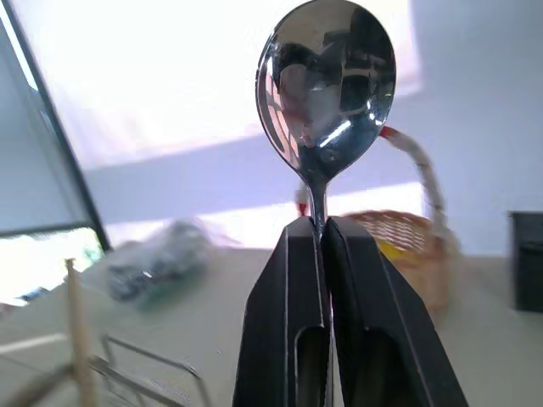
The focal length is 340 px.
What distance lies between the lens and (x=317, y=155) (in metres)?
0.108

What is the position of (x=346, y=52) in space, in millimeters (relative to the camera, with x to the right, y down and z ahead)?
(25, -48, 106)

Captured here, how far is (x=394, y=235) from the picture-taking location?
0.486m

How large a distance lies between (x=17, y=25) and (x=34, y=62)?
0.307 feet

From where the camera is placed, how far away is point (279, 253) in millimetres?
78

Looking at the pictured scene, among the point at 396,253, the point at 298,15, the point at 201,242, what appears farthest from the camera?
the point at 201,242

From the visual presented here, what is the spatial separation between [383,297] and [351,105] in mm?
68

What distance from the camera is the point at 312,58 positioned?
0.343ft

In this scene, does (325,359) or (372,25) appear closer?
(325,359)

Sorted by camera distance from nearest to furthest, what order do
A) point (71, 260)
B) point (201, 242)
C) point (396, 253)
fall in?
point (71, 260), point (396, 253), point (201, 242)

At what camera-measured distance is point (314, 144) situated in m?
0.108

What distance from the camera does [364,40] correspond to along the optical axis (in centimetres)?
10.6

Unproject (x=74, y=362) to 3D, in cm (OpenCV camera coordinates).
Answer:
(-16.6, 13.7, 28.4)

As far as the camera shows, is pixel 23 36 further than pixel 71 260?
Yes

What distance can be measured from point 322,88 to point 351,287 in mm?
67

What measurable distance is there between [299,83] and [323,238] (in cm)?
5.0

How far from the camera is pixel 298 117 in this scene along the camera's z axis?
107 millimetres

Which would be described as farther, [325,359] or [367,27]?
[367,27]

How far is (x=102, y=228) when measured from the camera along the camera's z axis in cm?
105.6

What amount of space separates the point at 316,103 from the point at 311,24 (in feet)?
0.078

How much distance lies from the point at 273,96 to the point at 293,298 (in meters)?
0.067

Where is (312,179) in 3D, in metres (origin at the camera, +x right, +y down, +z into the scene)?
(0.014, -0.008, 0.107)

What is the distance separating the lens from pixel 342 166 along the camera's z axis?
10.9 centimetres
